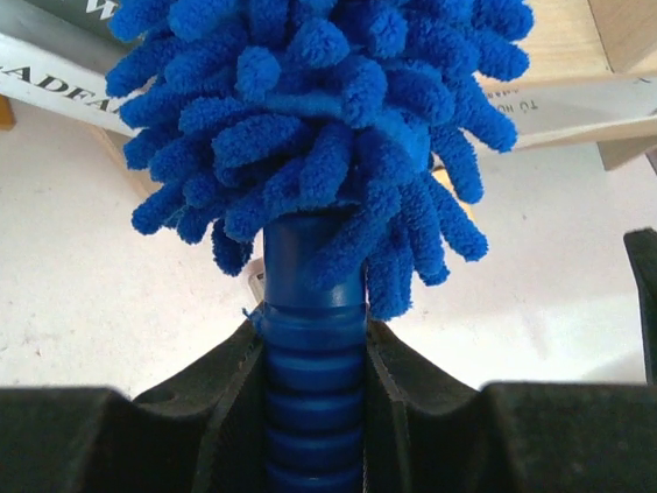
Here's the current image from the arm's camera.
**Question:** From the camera's point of view, is pixel [252, 443] more than 0.04 m away?
A. No
B. Yes
**Answer:** B

**Question:** Depth of pixel [308, 220] from the viewer?
A. 0.024 m
B. 0.100 m
C. 0.039 m
D. 0.062 m
**Answer:** B

**Question:** Say whether pixel [329, 105] sits closer to the lens than pixel [598, 226] does.
A. No
B. Yes
**Answer:** B

